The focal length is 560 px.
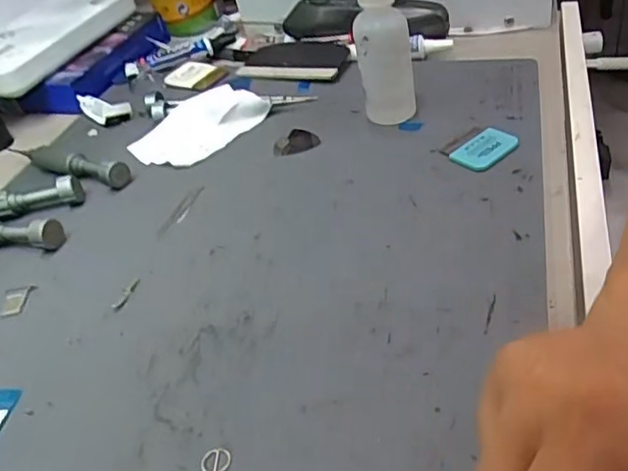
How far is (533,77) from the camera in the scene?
1.312ft

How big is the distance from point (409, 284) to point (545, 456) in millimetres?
140

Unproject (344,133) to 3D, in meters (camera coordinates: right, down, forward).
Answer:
(0.023, -0.068, 0.389)

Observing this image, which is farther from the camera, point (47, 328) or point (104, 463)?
point (47, 328)

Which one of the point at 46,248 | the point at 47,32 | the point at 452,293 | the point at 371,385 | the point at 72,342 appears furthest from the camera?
the point at 47,32

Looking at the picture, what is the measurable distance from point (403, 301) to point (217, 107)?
23.8 cm

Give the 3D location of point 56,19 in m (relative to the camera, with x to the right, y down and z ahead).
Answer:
(-0.211, -0.181, 0.536)

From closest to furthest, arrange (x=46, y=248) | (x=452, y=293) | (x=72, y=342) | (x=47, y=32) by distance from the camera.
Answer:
1. (x=452, y=293)
2. (x=72, y=342)
3. (x=46, y=248)
4. (x=47, y=32)

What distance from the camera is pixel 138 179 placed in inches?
15.85

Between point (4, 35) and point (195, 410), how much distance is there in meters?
0.41

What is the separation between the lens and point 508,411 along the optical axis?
0.15 meters

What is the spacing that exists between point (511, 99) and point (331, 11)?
0.20 m

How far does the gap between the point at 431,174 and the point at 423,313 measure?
11.2 centimetres

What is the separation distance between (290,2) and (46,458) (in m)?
0.43

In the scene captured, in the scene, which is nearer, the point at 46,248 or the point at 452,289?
the point at 452,289

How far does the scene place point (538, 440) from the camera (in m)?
0.14

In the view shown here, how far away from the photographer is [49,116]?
0.51m

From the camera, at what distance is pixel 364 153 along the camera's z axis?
1.198 ft

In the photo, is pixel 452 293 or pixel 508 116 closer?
pixel 452 293

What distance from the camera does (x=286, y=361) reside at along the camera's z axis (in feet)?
0.83

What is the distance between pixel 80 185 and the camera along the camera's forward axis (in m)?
0.39

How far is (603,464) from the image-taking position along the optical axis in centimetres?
12.7

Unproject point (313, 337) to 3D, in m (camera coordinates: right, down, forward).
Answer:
(0.001, 0.047, 0.258)
